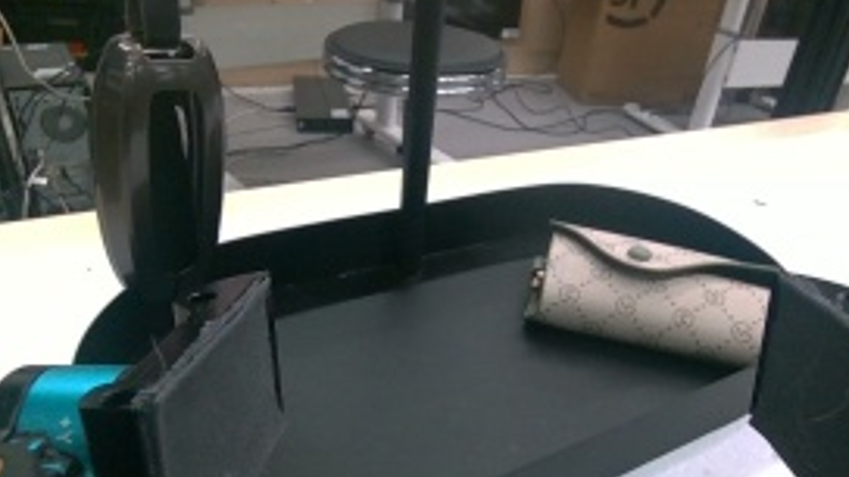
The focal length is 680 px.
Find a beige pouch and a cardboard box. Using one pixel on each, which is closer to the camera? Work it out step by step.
Beige pouch: pixel (650, 291), depth ≈ 28.6 cm
Cardboard box: pixel (638, 4), depth ≈ 243.9 cm
Compare the depths: 28.6 < 243.9
Closer: beige pouch
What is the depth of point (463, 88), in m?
1.116
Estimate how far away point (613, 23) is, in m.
2.469
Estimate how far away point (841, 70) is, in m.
1.278
